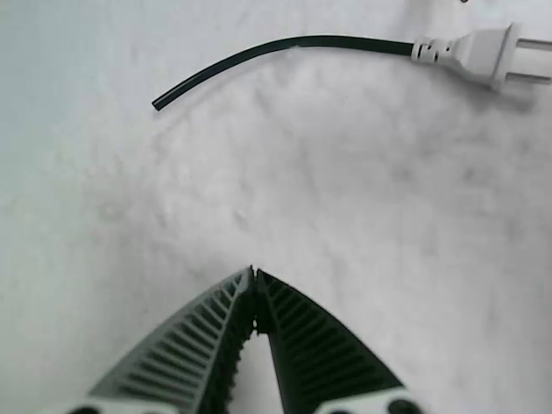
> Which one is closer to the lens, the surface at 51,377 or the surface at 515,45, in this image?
the surface at 515,45
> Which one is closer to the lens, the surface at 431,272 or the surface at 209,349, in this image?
the surface at 209,349
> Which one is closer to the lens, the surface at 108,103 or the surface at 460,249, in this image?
the surface at 460,249
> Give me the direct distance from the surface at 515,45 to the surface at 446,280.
8.4 centimetres
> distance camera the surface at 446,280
13.6 centimetres
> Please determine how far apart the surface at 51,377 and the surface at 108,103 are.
12.0 centimetres
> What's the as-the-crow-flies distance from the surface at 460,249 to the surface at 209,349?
9.0 centimetres
